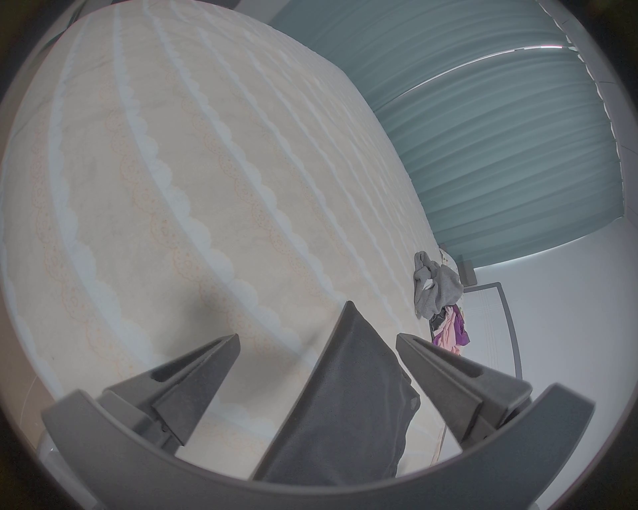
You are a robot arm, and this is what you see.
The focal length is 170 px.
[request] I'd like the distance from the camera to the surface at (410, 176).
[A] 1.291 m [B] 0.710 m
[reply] [A] 1.291 m
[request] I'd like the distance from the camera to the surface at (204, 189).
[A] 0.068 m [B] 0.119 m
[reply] [B] 0.119 m
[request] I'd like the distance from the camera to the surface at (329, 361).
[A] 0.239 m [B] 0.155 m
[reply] [B] 0.155 m
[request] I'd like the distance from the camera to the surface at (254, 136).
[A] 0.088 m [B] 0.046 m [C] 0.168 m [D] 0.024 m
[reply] [C] 0.168 m
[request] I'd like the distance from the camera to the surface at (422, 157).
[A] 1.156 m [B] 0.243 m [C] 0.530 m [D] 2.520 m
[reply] [A] 1.156 m
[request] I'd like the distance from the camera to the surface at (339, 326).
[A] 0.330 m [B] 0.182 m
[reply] [B] 0.182 m
